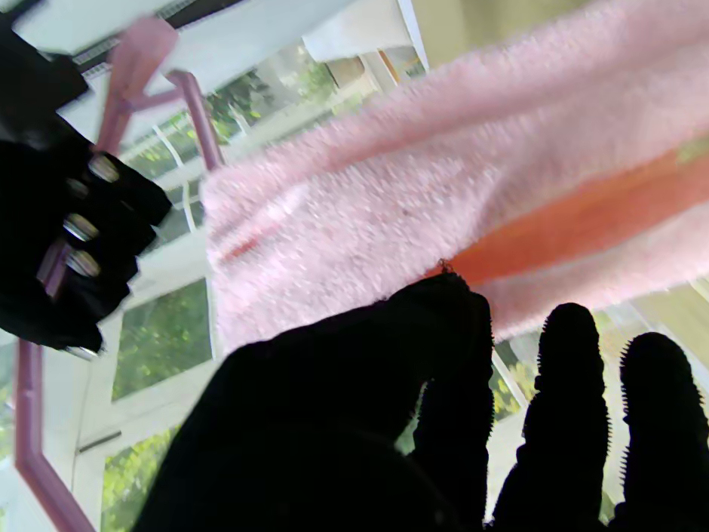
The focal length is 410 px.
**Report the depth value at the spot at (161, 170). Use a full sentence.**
The distance between the lens and the spot at (161, 170) is 1.10 meters.

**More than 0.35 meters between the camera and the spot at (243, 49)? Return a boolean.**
true

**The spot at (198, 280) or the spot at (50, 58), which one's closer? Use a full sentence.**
Measured from the camera, the closer of the spot at (50, 58) and the spot at (198, 280) is the spot at (50, 58).

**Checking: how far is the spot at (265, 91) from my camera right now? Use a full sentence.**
In this image, the depth of the spot at (265, 91) is roughly 0.96 meters.

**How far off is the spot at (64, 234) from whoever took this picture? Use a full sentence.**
The spot at (64, 234) lies at roughly 0.24 meters from the camera.

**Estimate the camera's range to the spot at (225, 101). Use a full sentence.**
Looking through the camera, the spot at (225, 101) is about 0.97 meters away.

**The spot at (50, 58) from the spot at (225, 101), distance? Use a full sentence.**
As the crow flies, the spot at (50, 58) to the spot at (225, 101) is 0.86 meters.

